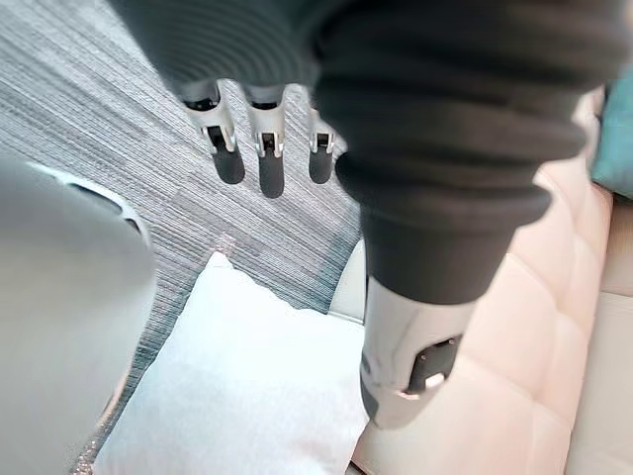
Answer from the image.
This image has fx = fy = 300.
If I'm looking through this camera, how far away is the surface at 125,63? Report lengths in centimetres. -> About 52.4 cm
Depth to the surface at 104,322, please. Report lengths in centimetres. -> About 15.6 cm
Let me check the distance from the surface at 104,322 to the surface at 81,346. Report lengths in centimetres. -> About 1.4 cm
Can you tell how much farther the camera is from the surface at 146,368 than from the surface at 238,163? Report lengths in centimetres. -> About 35.2 cm
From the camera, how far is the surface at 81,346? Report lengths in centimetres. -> About 14.9 cm
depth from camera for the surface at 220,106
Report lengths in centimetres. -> About 12.9 cm
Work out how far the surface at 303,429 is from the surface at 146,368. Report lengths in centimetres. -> About 31.6 cm
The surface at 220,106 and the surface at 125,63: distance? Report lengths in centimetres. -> About 55.8 cm
